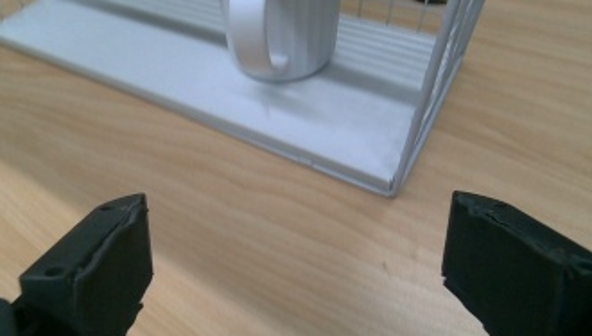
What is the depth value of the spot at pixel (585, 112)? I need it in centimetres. 28.6 cm
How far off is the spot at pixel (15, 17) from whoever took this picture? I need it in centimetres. 36.2 cm
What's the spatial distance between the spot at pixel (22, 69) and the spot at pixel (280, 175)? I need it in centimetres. 26.5 cm
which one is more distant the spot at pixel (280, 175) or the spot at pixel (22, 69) The spot at pixel (22, 69)
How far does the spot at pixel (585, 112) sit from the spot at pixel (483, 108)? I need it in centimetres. 6.7 cm
